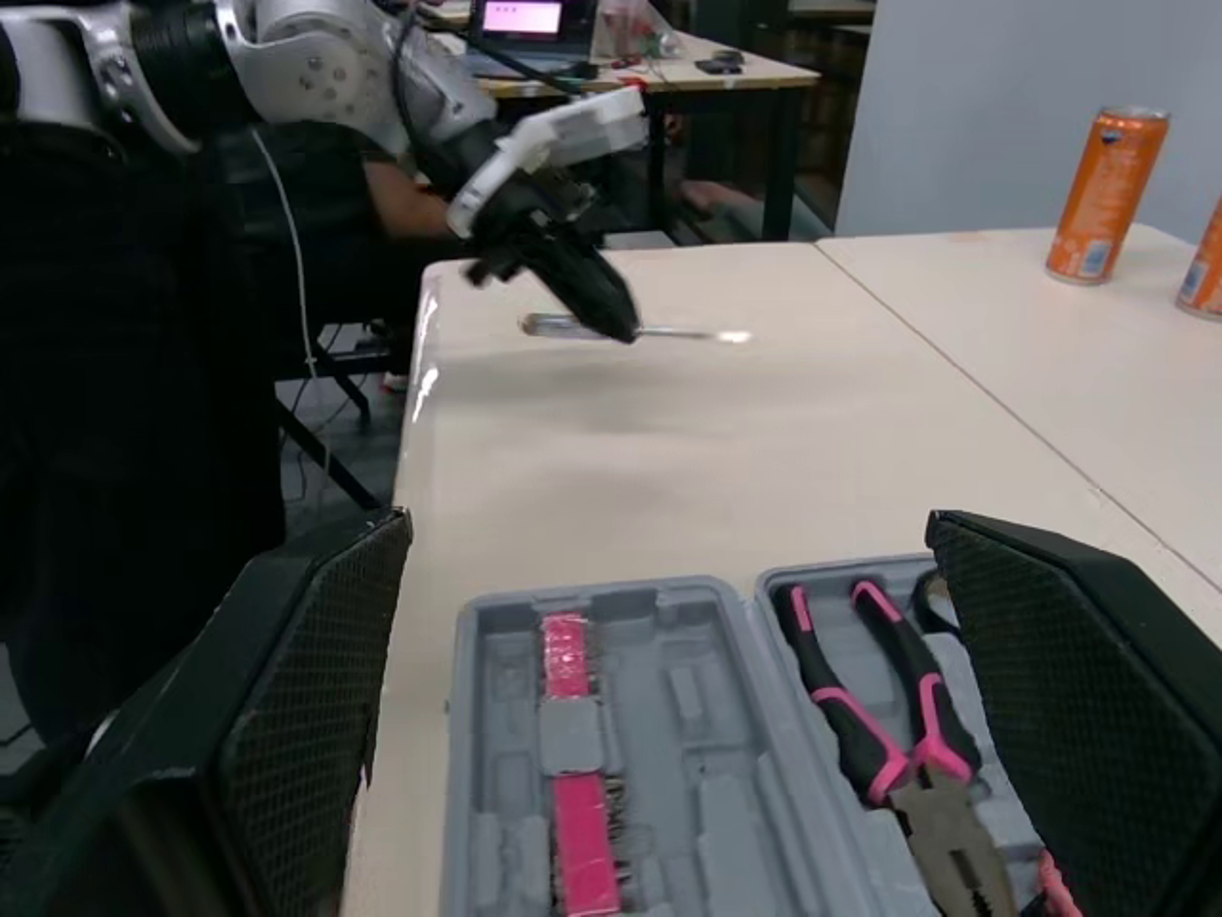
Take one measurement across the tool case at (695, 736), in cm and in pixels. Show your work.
Actual size ≈ 16.7 cm
Opposite edges: (451, 736), (909, 736)
Size in the image = 909 − 451 = 458 px
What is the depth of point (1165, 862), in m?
0.061
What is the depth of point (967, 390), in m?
0.507
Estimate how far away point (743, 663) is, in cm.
29.2
